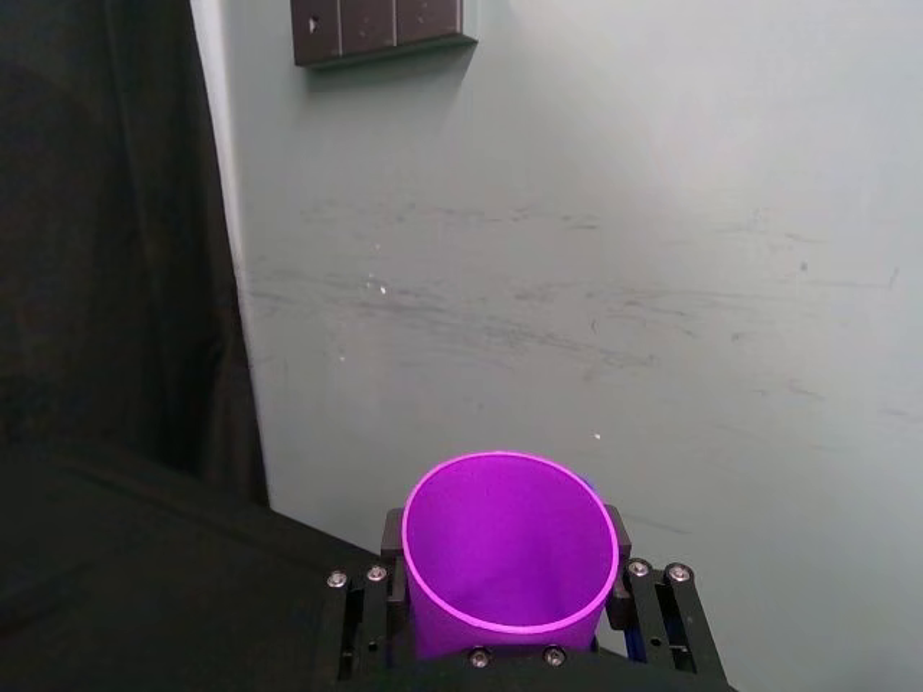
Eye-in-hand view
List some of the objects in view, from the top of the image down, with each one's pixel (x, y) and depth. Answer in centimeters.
1. dark brown box: [316, 23], 70.3 cm
2. black curtain: [120, 319], 80.5 cm

